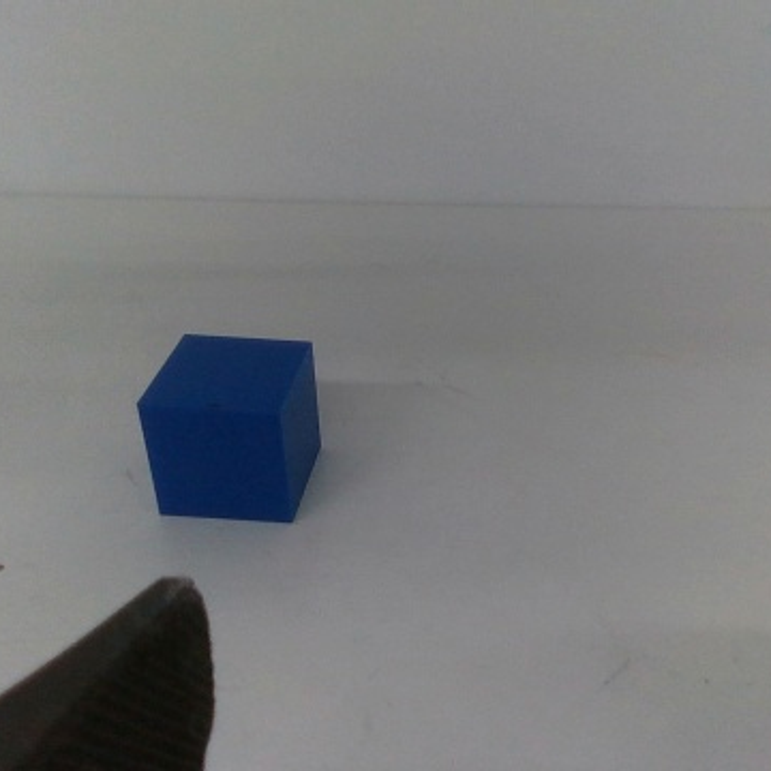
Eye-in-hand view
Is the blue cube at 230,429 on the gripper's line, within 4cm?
no
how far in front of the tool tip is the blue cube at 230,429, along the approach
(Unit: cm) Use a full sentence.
The along-axis distance from the fingertips to the blue cube at 230,429 works out to 21.1cm.
